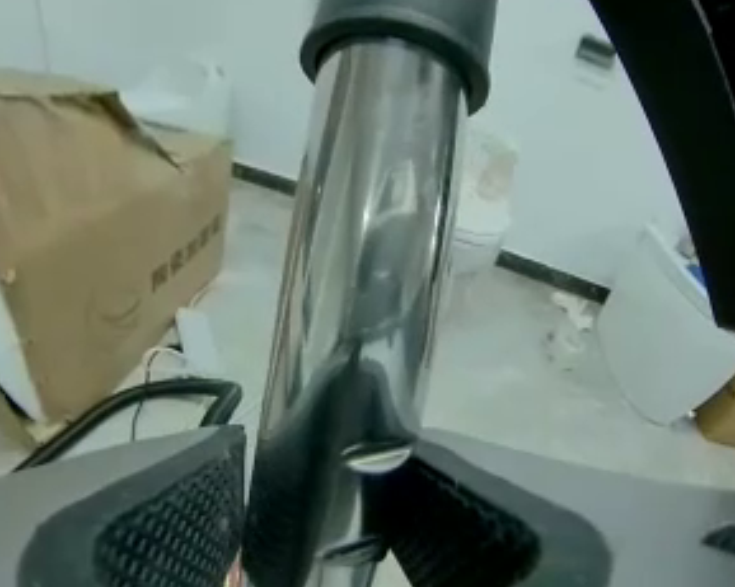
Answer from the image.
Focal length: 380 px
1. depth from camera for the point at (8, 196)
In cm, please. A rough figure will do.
36 centimetres
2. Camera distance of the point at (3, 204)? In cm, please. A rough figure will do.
36 centimetres
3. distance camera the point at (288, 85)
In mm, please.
1553 millimetres
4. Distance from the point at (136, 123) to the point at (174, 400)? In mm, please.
606 millimetres
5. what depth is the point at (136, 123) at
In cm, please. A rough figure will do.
59 centimetres
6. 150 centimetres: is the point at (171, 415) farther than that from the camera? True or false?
false
